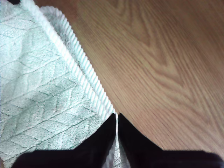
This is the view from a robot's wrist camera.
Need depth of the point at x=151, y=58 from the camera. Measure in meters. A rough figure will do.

0.21 m

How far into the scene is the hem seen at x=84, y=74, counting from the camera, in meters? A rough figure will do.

0.20 m

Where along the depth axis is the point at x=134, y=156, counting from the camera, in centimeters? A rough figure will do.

7 cm

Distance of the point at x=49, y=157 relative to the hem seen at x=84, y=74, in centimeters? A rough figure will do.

15 cm

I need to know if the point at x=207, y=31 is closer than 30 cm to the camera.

Yes

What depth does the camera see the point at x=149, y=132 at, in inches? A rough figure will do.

8 in

